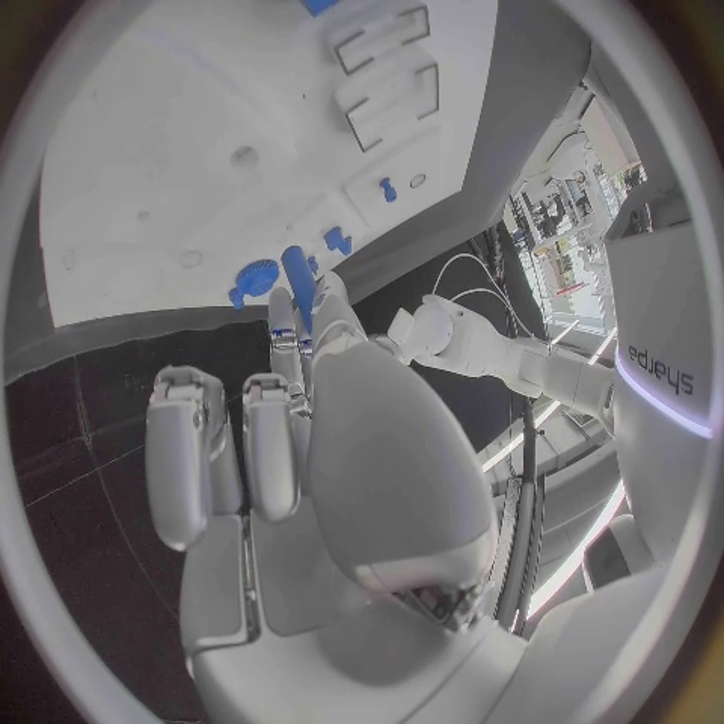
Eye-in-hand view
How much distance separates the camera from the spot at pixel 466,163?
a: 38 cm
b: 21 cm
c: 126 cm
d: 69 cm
b

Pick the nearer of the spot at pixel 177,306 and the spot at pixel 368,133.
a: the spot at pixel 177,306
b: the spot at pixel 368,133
b

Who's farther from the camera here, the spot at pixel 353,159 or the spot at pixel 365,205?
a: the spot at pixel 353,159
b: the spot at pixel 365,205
b

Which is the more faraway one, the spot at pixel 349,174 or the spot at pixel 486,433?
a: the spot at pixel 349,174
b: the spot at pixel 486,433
b

